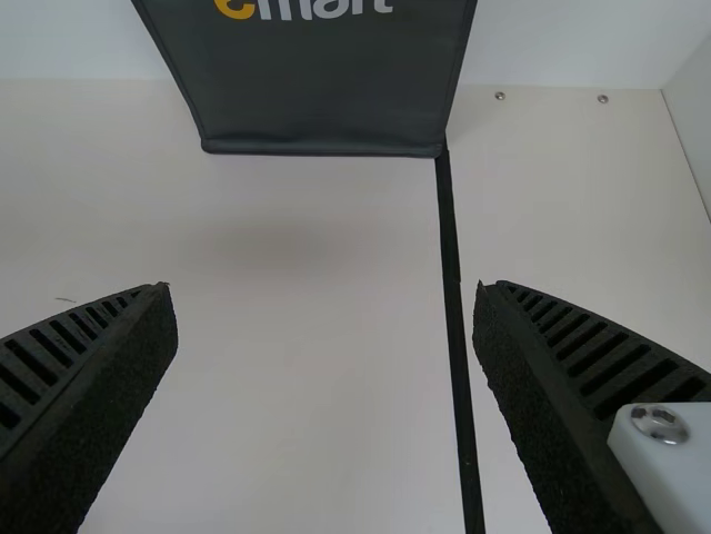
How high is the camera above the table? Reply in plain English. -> The camera is 42.7 centimeters above the table.
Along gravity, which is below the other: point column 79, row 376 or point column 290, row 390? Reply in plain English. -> Of point column 79, row 376 and point column 290, row 390, point column 290, row 390 is lower.
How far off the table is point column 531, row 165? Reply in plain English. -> Relative to the table, the height of point column 531, row 165 is 0.0 centimeters.
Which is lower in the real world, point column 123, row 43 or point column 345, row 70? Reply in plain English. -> The one that's lower is point column 123, row 43.
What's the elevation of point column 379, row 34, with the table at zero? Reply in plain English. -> Relative to the table, the height of point column 379, row 34 is 16.1 centimeters.
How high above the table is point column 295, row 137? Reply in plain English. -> Relative to the table, the height of point column 295, row 137 is 2.5 centimeters.
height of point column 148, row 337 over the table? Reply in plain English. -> Point column 148, row 337 is 33.2 centimeters above the table.
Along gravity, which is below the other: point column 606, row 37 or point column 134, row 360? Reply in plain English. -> Of point column 606, row 37 and point column 134, row 360, point column 606, row 37 is lower.
